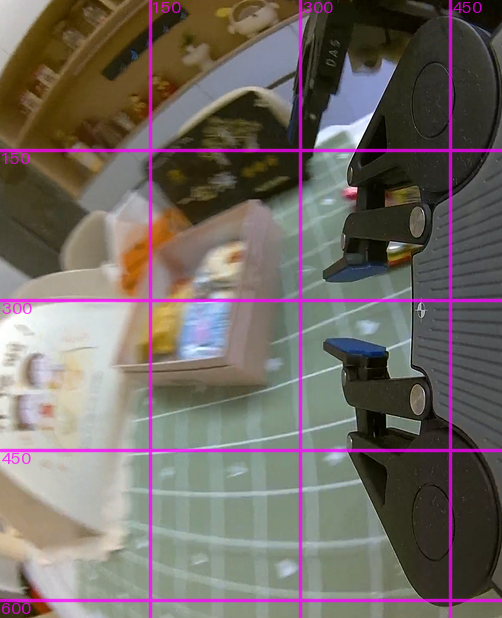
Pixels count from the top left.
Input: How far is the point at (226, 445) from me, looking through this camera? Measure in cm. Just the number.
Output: 27.0
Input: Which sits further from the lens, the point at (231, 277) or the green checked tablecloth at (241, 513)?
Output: point at (231, 277)
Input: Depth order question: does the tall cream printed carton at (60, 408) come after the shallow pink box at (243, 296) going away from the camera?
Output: yes
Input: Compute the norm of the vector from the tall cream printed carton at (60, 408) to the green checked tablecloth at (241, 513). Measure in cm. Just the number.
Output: 28.7
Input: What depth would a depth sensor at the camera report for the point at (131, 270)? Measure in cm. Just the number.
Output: 48.2
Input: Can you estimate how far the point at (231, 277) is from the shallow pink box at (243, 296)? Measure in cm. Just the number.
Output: 7.0
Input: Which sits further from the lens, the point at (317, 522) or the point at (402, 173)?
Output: point at (317, 522)
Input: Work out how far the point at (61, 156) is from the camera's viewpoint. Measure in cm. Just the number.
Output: 115.6
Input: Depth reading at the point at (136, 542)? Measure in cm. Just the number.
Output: 26.4
